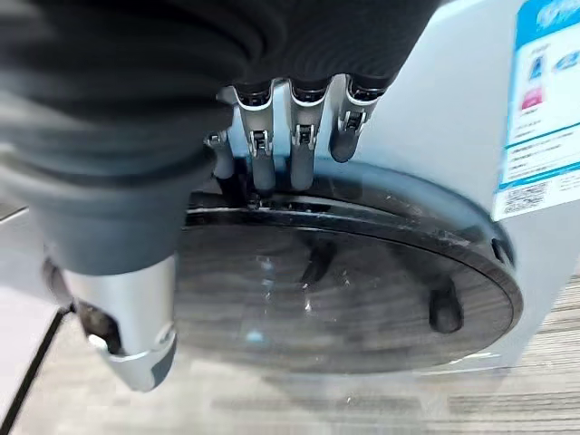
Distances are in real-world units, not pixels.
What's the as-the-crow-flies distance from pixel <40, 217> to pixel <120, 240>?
Approx. 1.6 centimetres.

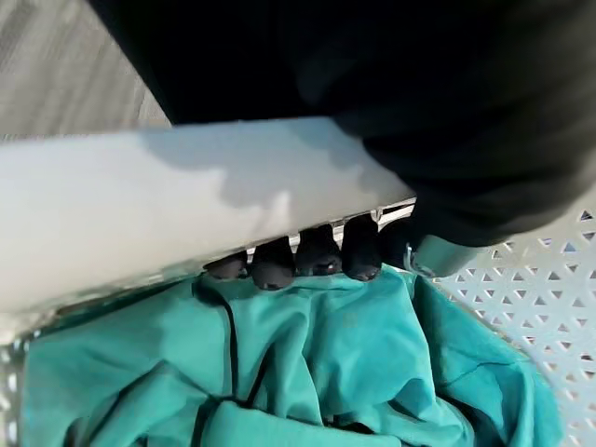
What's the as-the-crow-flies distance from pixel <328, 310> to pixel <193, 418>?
Approx. 7.8 centimetres.

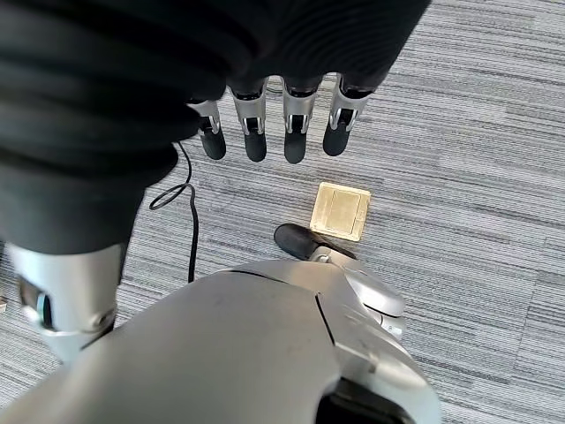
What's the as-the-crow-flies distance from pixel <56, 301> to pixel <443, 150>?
Approx. 80.2 centimetres.

